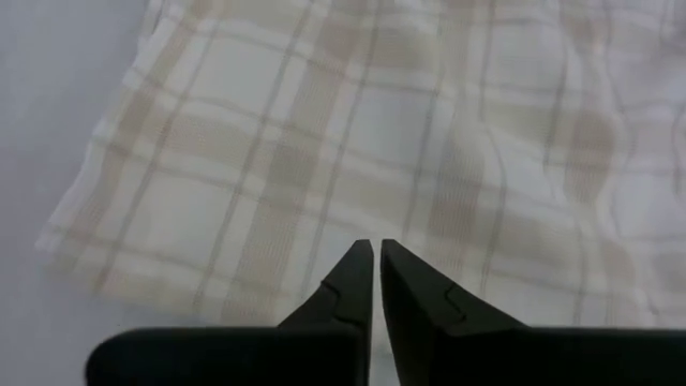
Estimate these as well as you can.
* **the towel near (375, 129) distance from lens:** 6.9 inches
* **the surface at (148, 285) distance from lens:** 5.7 inches
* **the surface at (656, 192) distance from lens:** 7.2 inches
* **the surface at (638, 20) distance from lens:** 8.4 inches
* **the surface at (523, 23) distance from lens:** 8.0 inches
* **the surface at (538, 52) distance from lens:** 7.8 inches
